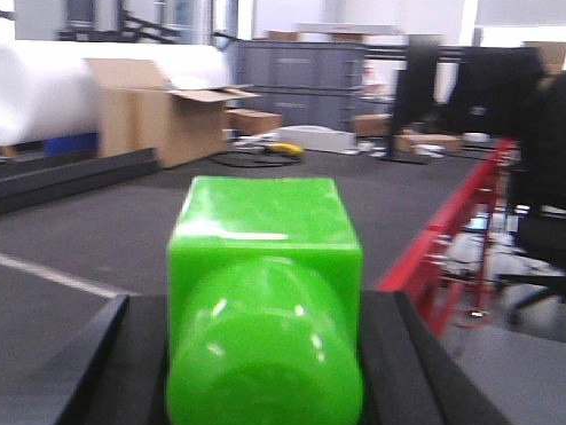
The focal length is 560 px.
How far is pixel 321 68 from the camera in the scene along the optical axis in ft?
8.775

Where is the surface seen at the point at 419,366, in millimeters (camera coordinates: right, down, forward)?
(24, 27, 104)

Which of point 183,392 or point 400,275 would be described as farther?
point 400,275

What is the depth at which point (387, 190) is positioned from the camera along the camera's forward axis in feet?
5.460

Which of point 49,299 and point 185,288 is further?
point 49,299

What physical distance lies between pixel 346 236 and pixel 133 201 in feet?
4.635

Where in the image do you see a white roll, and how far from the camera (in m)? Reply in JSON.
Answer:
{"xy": [29, 91], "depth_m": 1.814}

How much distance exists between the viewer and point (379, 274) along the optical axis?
1052 millimetres

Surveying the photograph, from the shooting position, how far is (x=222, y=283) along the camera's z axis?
0.314 ft

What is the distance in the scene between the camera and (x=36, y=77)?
1.807m

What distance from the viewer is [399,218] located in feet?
4.555

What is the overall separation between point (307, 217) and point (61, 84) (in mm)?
1973

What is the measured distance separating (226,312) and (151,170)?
172.2 cm

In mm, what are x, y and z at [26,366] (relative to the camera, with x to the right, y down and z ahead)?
(-309, 185, 694)

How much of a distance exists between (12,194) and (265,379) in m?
1.378

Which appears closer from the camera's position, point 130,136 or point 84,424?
point 84,424

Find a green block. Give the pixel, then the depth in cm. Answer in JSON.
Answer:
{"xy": [264, 309], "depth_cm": 8.9}

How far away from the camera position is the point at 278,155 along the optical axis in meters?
2.155

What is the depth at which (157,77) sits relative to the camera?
2.156 metres
